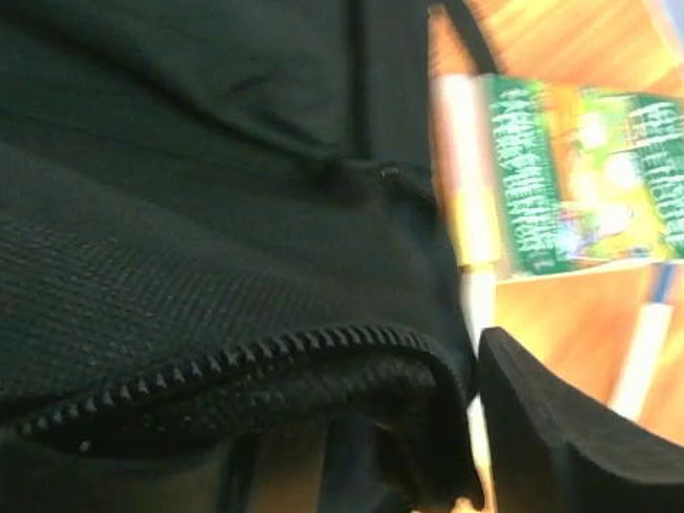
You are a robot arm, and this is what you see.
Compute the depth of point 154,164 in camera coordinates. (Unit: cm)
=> 30.2 centimeters
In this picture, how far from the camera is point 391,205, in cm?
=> 35.5 centimeters
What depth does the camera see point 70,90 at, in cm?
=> 29.4 centimeters
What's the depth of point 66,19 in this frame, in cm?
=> 28.5 centimeters
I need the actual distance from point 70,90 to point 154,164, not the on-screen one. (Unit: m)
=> 0.048 meters
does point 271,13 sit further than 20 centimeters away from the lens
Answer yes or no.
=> Yes
